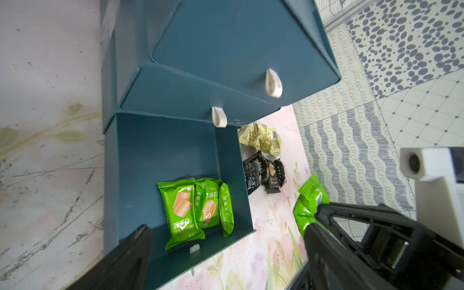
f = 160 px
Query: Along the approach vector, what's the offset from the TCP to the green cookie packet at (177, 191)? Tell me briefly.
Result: 116 millimetres more.
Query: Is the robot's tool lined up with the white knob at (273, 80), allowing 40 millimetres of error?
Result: no
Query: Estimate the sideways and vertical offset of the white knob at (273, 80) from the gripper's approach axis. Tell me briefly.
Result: It's 37 millimetres right and 69 millimetres up.
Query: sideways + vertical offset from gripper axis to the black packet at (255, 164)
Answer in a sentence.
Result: It's 56 millimetres right and 110 millimetres down in the gripper's frame.
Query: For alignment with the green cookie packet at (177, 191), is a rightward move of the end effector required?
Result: no
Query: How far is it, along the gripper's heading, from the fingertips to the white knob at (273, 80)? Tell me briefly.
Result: Close to 81 millimetres.
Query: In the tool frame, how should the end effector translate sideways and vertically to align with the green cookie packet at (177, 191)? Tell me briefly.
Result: It's 73 millimetres left and 78 millimetres down.
